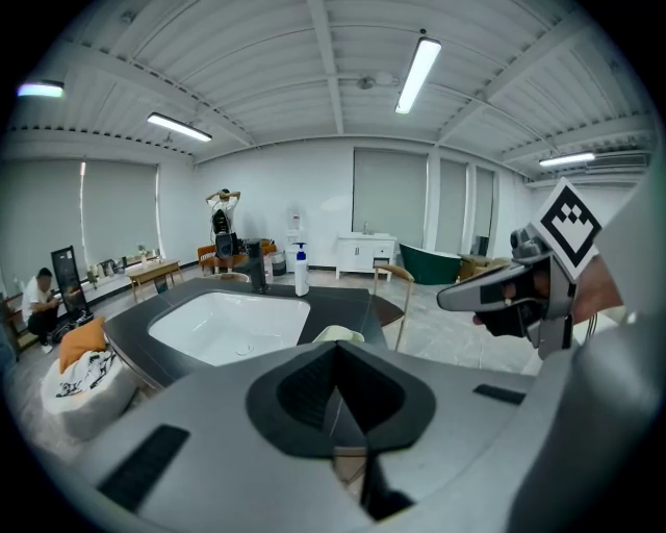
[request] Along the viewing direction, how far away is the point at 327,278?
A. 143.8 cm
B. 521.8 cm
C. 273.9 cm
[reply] C
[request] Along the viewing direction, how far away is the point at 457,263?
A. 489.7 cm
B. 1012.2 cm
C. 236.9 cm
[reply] C
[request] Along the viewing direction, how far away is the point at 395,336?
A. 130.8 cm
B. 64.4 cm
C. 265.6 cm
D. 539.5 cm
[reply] A
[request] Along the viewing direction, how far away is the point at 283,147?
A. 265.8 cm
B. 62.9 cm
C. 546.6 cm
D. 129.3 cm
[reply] A
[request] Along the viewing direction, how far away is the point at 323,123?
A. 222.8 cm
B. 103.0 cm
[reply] A
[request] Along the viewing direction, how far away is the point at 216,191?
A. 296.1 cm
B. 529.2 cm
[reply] A
